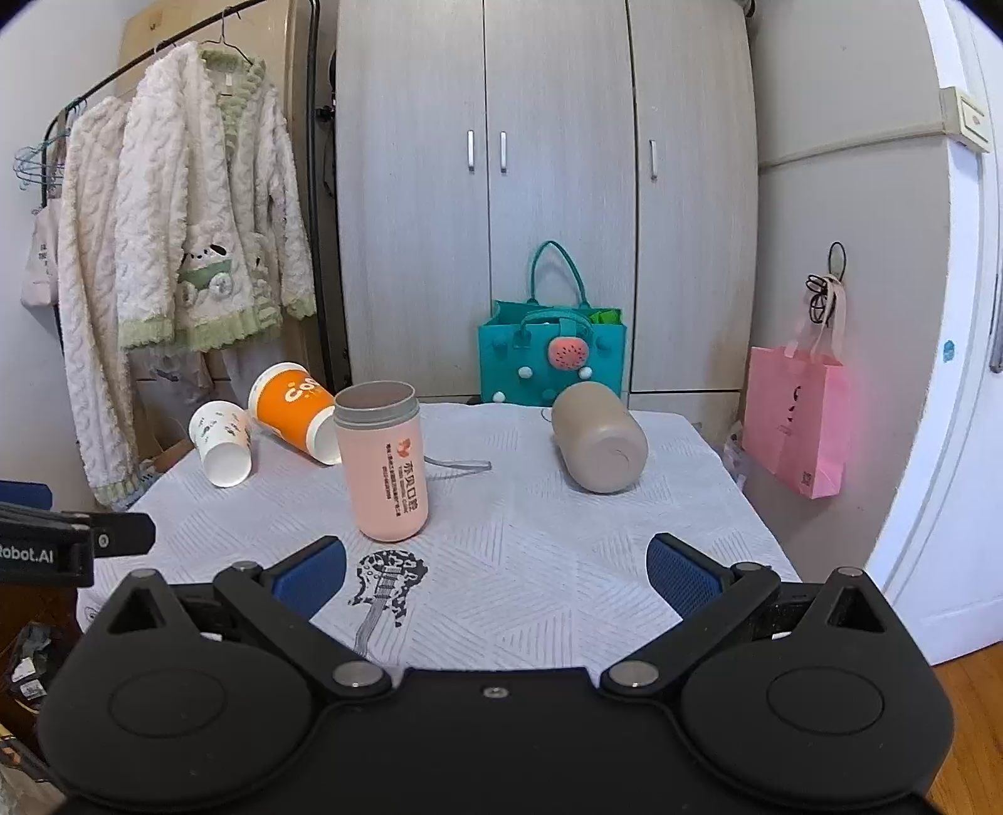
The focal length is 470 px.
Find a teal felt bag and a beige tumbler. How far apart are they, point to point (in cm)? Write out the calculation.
Teal felt bag: pixel (534, 352), depth ~ 93.4 cm
Beige tumbler: pixel (603, 445), depth ~ 39.4 cm
Offset across the image ~ 17.9 cm
Depth offset = 93.4 - 39.4 = 54.0 cm
Distance = sqrt(offset across the image**2 + depth offset**2) = sqrt(17.9**2 + 54.0**2) = 56.9 cm
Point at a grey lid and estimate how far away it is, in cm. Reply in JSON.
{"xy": [399, 405], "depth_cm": 30.8}
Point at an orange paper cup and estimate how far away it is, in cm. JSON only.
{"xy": [290, 403], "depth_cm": 46.3}
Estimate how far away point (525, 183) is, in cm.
96.5
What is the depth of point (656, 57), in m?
0.815
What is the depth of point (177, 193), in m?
0.585
